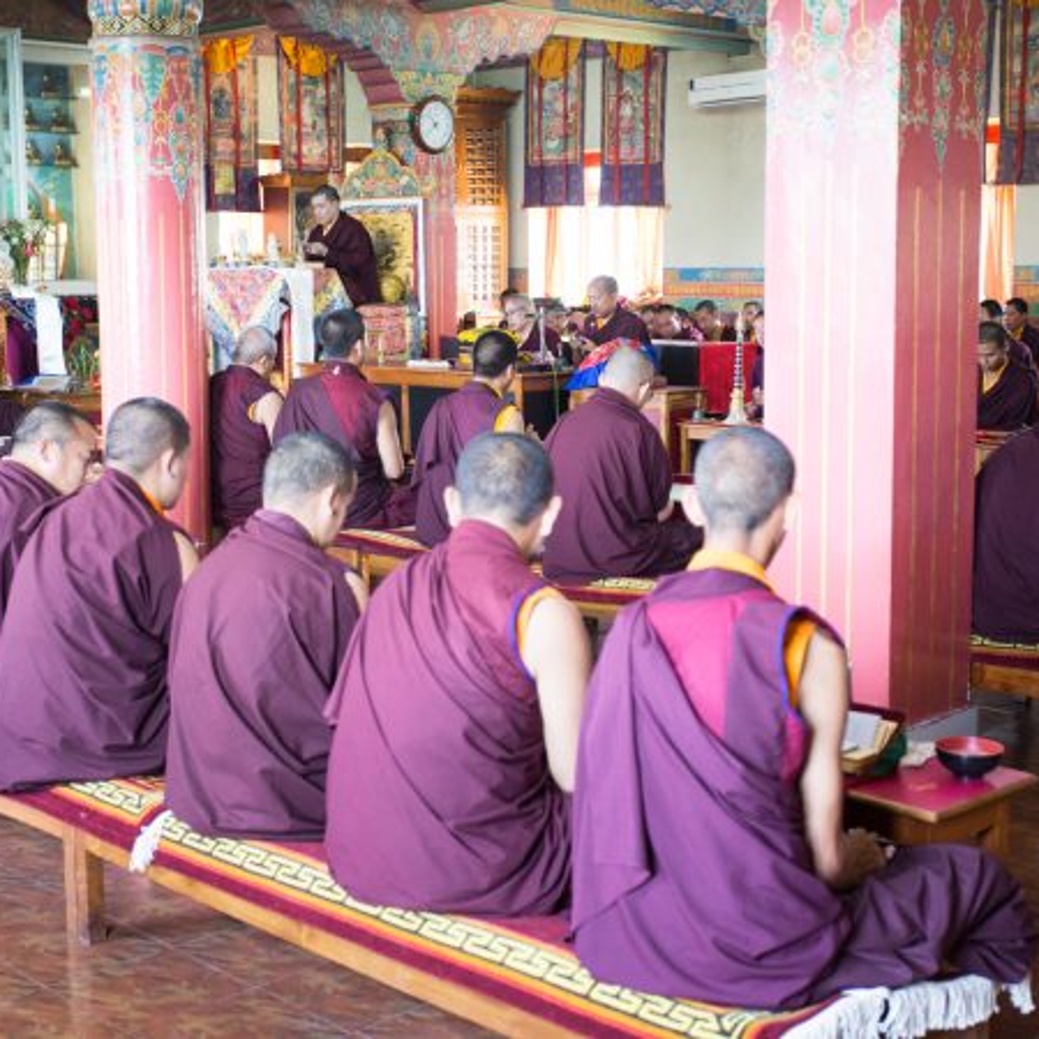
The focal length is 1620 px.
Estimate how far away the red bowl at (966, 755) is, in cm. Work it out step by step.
Edges: (935, 751), (1004, 753)
True span ≈ 13.7 cm
Span in pixels = √((1004 - 935)² + (753 - 751)²) = 69 px
Distance = focal length × true span / span in pixels = 1620 × 13.7 / 69 = 321.7 cm
